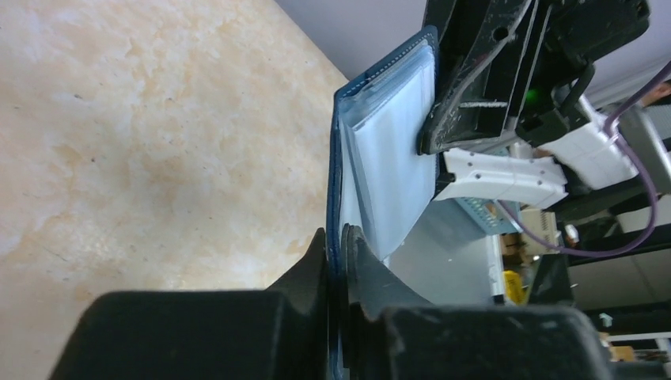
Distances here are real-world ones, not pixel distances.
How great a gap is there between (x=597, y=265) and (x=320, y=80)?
4284 millimetres

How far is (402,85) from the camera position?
15.1 cm

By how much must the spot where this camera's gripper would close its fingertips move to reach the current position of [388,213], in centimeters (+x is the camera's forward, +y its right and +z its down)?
(2.9, 2.4, -0.7)

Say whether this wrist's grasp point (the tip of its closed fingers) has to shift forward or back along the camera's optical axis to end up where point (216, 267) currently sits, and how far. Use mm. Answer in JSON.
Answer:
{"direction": "forward", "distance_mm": 187}

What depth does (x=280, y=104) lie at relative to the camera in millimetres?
492

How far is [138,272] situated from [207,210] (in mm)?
89

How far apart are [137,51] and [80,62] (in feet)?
0.195

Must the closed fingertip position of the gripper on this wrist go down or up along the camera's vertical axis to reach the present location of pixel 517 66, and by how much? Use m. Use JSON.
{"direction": "up", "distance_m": 0.093}

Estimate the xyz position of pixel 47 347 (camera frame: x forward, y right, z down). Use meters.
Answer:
(0.229, -0.199, 0.106)

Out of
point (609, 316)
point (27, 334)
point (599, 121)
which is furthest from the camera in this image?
point (609, 316)

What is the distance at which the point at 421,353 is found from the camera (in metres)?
0.030

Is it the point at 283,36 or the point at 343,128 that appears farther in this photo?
the point at 283,36

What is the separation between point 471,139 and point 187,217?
268 mm

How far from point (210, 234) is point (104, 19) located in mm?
241

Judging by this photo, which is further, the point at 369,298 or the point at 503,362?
the point at 369,298

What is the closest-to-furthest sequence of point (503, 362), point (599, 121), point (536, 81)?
point (503, 362), point (536, 81), point (599, 121)

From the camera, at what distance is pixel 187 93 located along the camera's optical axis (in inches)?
15.04

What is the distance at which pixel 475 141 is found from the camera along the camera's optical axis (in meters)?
0.209

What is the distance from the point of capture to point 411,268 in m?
0.590

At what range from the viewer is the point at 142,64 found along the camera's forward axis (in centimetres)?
35.4

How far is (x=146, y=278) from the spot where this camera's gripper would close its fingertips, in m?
0.222

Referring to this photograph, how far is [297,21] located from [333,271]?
658mm

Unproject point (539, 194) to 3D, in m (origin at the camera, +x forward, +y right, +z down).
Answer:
(0.475, 0.277, 0.006)

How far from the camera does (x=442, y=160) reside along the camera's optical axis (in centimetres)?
44.5

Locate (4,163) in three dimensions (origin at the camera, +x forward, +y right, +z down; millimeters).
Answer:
(245, -244, -19)

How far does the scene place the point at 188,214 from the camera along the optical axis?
0.335 m

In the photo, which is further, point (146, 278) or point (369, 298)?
point (146, 278)
